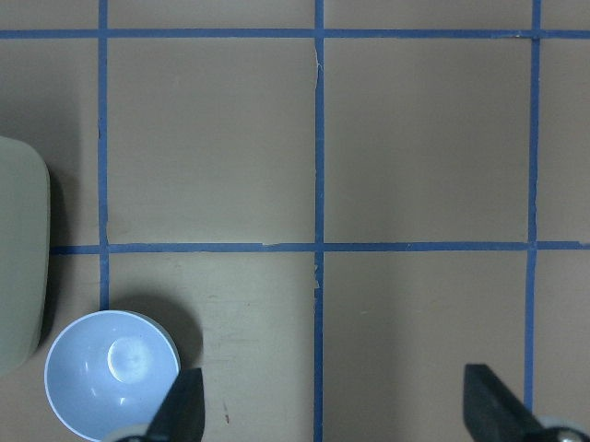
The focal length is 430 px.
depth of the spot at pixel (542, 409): 48.6 centimeters
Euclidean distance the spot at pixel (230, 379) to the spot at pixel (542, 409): 35.6 centimeters
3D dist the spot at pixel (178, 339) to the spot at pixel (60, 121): 27.6 centimeters
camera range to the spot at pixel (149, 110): 47.5 centimeters
